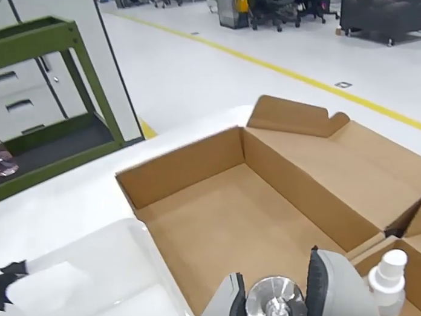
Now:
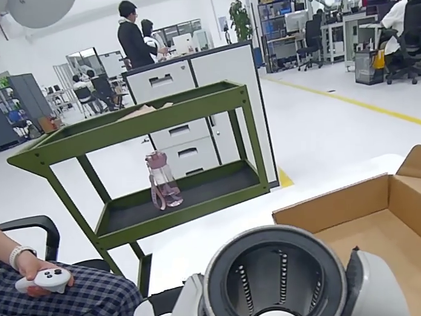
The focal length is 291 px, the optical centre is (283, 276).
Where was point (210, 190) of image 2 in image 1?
[53, 151]
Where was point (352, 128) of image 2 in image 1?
[219, 77]
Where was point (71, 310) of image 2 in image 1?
out of view
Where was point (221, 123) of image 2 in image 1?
[57, 68]
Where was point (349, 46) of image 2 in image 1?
out of view
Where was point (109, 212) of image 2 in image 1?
out of view
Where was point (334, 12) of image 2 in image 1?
out of view
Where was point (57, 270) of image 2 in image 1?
out of view
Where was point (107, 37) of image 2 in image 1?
out of view
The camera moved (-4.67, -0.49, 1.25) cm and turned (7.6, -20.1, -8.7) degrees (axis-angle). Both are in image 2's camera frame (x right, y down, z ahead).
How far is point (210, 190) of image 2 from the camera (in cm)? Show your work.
In image 1: (53, 151)
Lens distortion: too large to triangulate
Depth by eye ≈ 120.8 cm
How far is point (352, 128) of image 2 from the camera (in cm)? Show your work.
In image 1: (219, 77)
Lens distortion: too large to triangulate
Depth by eye ≈ 270.3 cm
